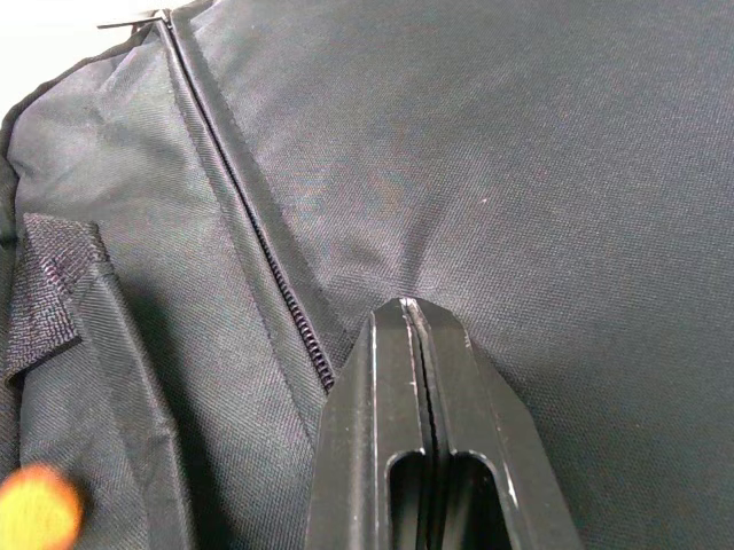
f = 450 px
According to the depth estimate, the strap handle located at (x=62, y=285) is 12.4 centimeters from the camera.
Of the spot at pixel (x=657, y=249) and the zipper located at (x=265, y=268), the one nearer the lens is the spot at pixel (x=657, y=249).
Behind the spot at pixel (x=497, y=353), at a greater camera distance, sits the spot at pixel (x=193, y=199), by 5.0 centimeters.
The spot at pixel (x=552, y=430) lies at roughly 8.4 centimeters from the camera.
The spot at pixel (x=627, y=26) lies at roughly 12.2 centimeters from the camera.
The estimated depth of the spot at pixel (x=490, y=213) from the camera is 10.7 centimeters.
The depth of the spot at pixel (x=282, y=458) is 9.5 centimeters.
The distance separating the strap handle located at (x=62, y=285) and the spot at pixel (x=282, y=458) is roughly 8.0 centimeters.
